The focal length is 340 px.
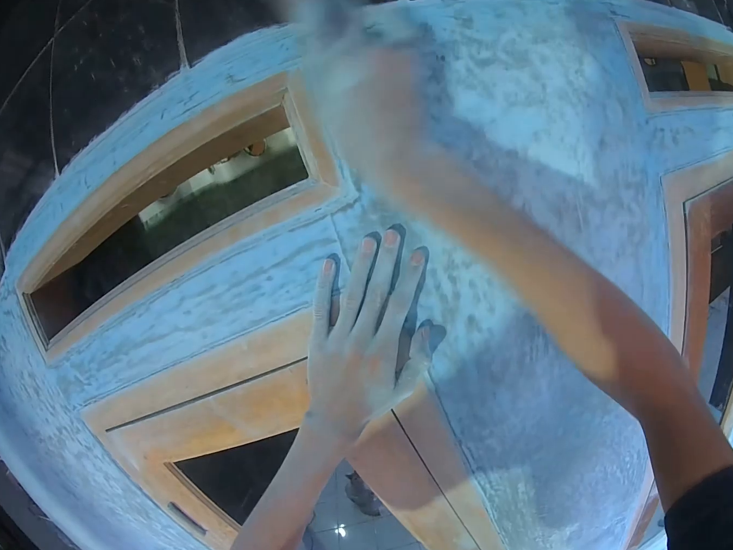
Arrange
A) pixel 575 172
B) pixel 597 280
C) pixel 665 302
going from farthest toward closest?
1. pixel 665 302
2. pixel 575 172
3. pixel 597 280

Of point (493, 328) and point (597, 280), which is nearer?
point (597, 280)

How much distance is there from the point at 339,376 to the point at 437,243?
0.136m

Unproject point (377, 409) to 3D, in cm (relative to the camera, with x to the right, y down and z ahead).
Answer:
(0.7, 11.6, 27.5)

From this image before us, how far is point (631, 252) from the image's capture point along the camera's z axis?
0.919ft

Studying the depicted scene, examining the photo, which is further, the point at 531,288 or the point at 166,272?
the point at 166,272

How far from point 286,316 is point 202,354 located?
10.2cm

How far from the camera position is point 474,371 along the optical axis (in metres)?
0.310

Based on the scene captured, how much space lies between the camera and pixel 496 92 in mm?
239

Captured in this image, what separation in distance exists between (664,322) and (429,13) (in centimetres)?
46.5

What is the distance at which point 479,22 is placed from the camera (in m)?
0.223

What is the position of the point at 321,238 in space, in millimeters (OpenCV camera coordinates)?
(-36, -30, 270)

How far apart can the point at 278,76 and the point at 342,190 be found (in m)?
0.114

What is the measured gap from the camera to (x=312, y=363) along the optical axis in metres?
0.281

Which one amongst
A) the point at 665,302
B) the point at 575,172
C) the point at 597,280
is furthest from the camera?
the point at 665,302

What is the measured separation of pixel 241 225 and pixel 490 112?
9.00 inches

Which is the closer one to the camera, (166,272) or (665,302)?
(166,272)

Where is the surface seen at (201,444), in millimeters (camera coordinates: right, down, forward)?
(-207, 195, 328)

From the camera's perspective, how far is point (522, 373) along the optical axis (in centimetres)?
31.4

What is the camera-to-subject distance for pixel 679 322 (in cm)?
31.5

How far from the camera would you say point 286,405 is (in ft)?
1.024

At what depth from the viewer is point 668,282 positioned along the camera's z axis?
0.969 feet

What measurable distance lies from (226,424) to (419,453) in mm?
219
